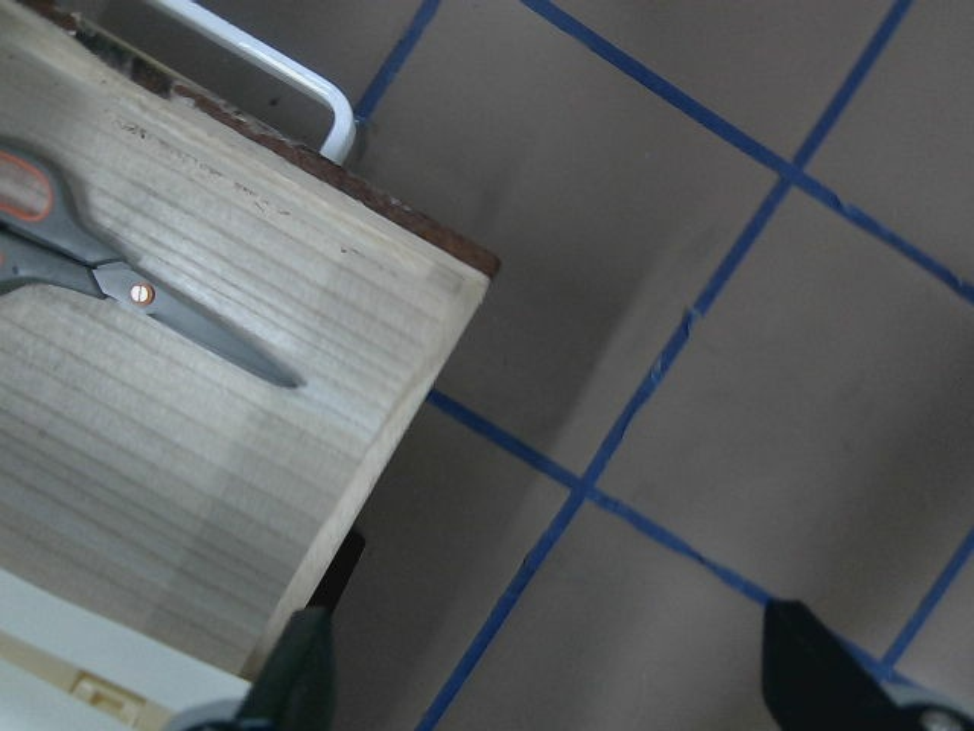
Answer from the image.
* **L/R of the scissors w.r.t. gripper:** left
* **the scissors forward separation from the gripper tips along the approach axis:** 17.0 cm
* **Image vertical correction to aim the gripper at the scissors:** up
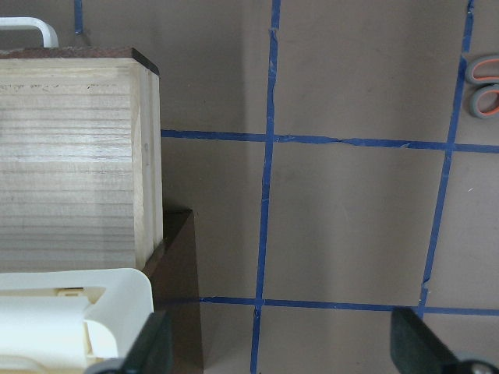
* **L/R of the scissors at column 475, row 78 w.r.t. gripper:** right
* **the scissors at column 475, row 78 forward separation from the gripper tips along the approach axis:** 31.1 cm
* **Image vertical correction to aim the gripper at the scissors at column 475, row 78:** up
